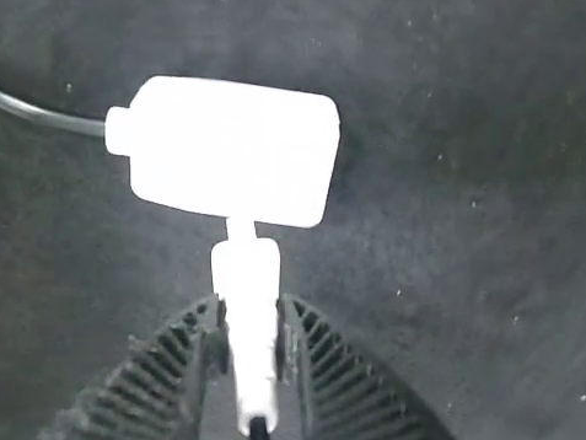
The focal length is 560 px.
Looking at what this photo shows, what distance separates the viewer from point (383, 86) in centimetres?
14.2

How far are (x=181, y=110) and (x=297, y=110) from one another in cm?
2.7

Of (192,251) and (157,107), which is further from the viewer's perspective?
(192,251)

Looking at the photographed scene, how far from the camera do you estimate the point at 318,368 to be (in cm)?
10.4

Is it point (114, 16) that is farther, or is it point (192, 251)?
point (192, 251)

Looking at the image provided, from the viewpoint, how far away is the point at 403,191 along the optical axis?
15.7cm

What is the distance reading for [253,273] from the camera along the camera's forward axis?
0.127 m

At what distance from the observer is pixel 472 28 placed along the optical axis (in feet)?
0.442

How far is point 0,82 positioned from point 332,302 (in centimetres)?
11.3

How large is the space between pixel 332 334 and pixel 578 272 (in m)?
0.095

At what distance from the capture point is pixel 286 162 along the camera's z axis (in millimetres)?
130

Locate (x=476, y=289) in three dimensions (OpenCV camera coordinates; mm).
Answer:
(56, 21, 173)

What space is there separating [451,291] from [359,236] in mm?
35

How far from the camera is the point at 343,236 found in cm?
16.5

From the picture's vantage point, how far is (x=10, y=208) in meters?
0.165

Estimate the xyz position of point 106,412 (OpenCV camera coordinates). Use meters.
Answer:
(-0.031, 0.031, 0.090)

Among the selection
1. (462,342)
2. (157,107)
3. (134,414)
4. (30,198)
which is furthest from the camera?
(462,342)

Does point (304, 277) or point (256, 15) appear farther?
point (304, 277)

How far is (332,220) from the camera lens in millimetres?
163

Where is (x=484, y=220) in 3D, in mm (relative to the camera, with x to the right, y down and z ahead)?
(55, 0, 161)

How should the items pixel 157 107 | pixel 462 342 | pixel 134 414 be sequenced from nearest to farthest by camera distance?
pixel 134 414
pixel 157 107
pixel 462 342

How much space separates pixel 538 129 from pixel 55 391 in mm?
184

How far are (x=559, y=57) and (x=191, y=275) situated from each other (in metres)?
0.118
